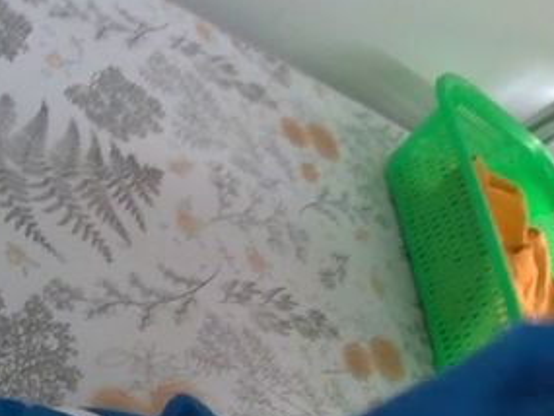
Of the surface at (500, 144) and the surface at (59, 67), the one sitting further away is the surface at (500, 144).
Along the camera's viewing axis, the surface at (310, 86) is 70.1 cm out.
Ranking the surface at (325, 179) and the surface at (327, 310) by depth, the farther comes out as the surface at (325, 179).
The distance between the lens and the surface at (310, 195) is 60.5 cm.
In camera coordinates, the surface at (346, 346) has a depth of 53.7 cm.
